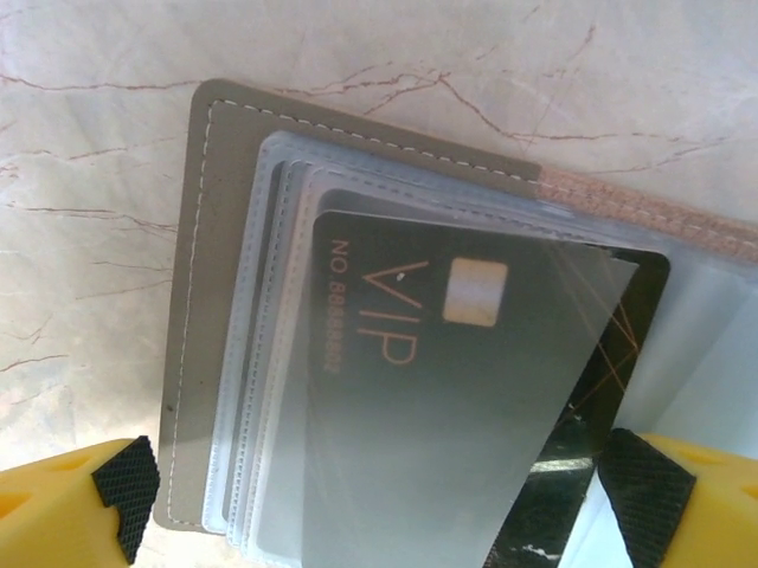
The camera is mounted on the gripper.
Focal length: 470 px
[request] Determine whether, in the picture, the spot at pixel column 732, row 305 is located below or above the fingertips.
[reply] above
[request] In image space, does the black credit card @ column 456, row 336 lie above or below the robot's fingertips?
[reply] above
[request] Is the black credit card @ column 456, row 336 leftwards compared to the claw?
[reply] no
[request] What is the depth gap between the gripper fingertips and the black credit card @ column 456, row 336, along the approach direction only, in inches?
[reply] ~0.4 inches
